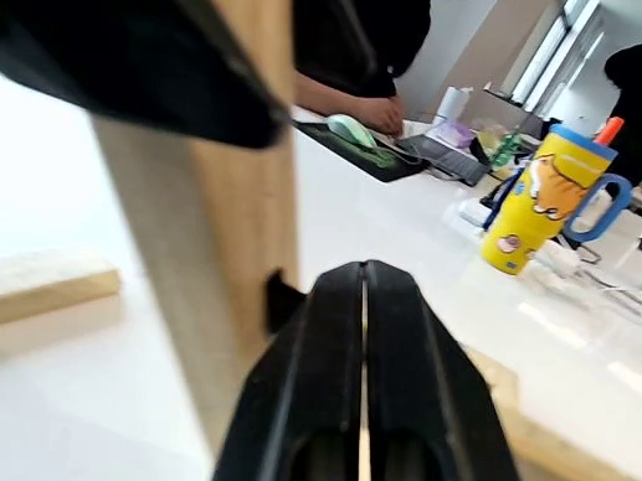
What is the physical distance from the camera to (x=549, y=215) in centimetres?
40.5

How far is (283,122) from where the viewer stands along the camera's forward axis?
2.58 inches

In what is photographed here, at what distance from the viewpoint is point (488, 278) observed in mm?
416

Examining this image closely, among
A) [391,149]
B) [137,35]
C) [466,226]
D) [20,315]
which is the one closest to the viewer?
[137,35]

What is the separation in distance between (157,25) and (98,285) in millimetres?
203

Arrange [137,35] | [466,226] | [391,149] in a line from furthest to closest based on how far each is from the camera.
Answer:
[391,149]
[466,226]
[137,35]

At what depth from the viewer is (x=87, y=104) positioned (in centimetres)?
6.0

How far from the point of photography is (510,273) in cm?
44.4

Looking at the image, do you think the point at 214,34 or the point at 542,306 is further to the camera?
the point at 542,306

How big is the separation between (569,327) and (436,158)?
48.2 cm

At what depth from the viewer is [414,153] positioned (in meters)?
0.76

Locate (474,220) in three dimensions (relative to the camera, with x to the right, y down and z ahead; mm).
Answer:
(231, -31, 551)

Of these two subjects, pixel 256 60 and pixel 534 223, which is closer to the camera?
pixel 256 60

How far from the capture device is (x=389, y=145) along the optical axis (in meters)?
0.74

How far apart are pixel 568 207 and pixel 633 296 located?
0.26m

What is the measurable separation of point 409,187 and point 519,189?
192 millimetres

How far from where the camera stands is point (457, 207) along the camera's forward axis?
1.944ft

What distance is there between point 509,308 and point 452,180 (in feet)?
1.34

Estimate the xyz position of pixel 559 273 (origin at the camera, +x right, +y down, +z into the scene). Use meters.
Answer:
(0.335, 0.046, 0.503)

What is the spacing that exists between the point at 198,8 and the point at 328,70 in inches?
1.70

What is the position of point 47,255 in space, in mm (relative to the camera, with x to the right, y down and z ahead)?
(-147, 9, 217)

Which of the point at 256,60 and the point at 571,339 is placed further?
the point at 571,339

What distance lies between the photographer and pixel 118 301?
226mm
